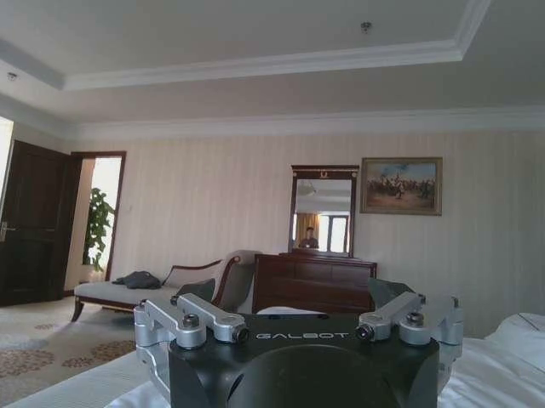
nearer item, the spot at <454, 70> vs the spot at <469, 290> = the spot at <454, 70>
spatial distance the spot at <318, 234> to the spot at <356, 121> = 4 feet
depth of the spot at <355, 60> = 9 feet
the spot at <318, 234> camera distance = 12 feet
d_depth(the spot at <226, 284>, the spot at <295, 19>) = 2 feet
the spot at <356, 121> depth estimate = 12 feet
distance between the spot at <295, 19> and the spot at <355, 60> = 2 feet
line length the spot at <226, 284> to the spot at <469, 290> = 8 feet
